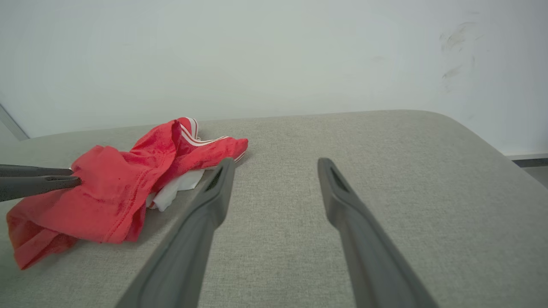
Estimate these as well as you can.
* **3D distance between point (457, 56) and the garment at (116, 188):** 764 mm
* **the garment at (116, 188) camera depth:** 203 mm
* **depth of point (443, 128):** 368 mm
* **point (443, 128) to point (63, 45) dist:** 921 mm
